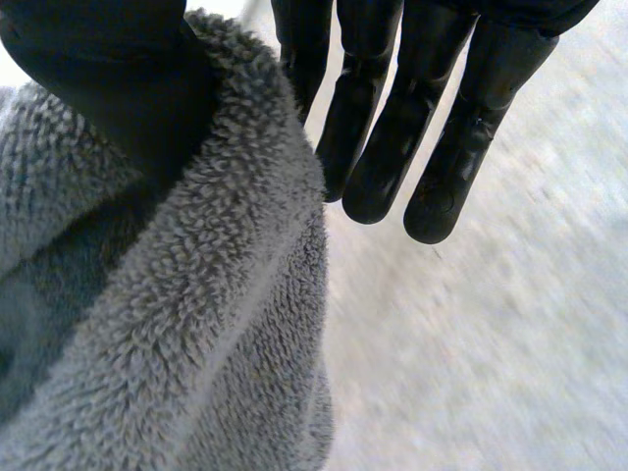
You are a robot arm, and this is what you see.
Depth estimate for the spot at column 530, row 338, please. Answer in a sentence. The range from the camera to the spot at column 530, row 338 is 554 millimeters.
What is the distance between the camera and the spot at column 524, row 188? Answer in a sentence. The spot at column 524, row 188 has a depth from the camera of 595 millimeters.
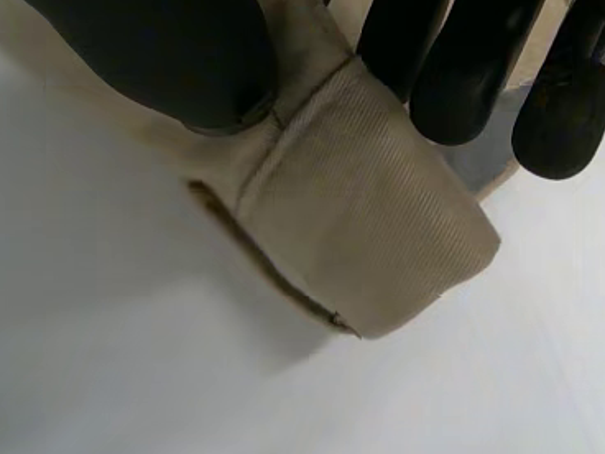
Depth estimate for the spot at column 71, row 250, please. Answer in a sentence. The range from the camera to the spot at column 71, row 250 is 155 millimeters.
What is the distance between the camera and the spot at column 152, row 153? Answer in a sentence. The spot at column 152, row 153 has a depth from the camera of 169 millimeters.
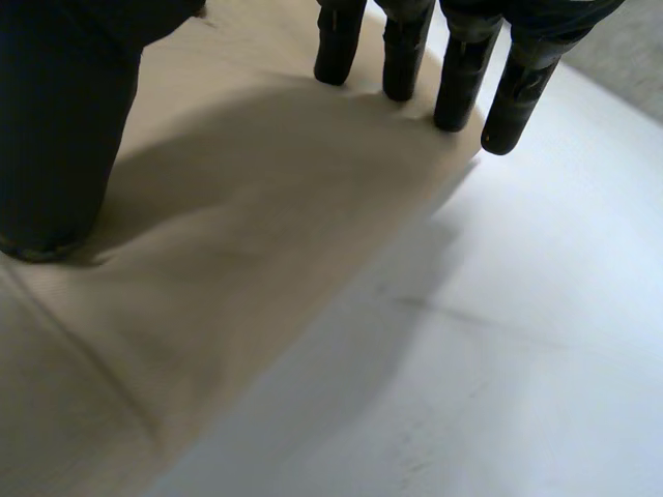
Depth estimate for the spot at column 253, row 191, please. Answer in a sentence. The range from the camera to the spot at column 253, row 191 is 136 millimeters.
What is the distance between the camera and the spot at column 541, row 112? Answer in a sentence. The spot at column 541, row 112 has a depth from the camera of 354 millimeters.
